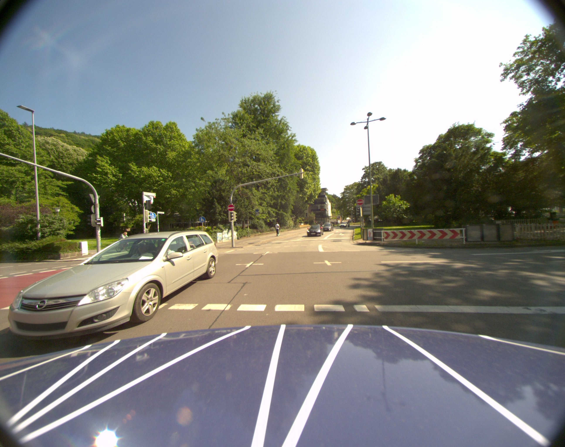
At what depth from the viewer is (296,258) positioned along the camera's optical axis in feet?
31.0

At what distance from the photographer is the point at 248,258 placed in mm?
10858

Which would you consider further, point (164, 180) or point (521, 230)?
point (164, 180)

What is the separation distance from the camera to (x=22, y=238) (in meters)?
14.4

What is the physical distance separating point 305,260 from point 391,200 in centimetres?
3588

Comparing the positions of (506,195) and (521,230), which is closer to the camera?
(521,230)

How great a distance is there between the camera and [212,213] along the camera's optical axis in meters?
21.4

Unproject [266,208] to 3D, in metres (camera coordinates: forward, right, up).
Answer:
(33.94, -2.97, 2.90)

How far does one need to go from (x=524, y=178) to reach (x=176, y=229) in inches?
2666

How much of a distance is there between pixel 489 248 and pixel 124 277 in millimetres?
14969

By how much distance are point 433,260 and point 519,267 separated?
223cm

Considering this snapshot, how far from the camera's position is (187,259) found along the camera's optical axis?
187 inches

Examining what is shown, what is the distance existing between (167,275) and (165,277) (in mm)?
62

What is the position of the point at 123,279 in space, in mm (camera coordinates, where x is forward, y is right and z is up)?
(3302, -2661, -894)

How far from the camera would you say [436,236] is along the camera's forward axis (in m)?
11.4

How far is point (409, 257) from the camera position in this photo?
343 inches

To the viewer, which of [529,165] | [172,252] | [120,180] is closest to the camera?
[172,252]

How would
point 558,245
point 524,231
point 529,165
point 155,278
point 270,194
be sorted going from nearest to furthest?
point 155,278, point 558,245, point 524,231, point 529,165, point 270,194

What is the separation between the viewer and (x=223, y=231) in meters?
21.7

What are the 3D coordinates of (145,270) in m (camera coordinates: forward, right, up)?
(3.64, -2.54, -0.82)

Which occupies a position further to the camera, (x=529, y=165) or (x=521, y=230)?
(x=529, y=165)

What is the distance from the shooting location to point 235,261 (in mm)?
10001

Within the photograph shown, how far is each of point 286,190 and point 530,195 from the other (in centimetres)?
2813
